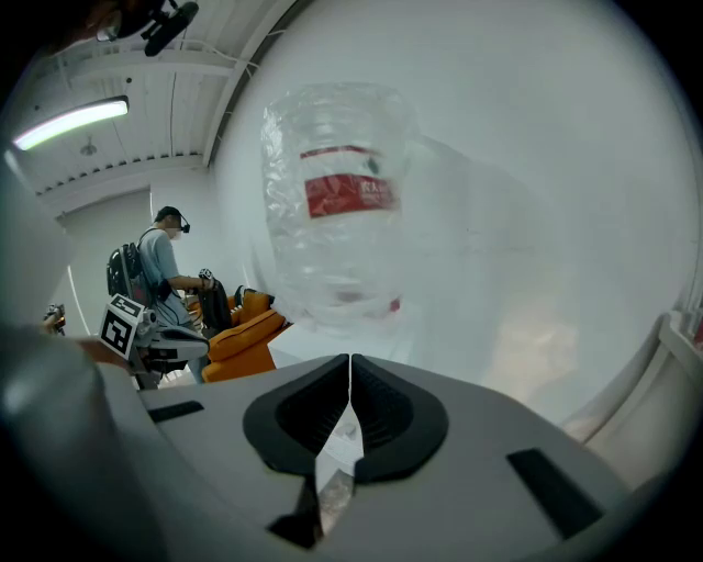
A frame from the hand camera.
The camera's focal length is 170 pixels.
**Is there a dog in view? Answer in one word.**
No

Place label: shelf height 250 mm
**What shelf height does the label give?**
The label gives a shelf height of 250 mm.

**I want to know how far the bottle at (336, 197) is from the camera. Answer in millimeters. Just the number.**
216

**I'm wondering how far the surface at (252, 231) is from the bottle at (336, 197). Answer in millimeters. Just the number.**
1309

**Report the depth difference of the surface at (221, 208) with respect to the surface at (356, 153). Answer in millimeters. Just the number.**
1604

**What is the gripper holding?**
Nothing; its jaws look empty.

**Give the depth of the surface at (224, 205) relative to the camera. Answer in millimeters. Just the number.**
1658

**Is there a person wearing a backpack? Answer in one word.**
Yes

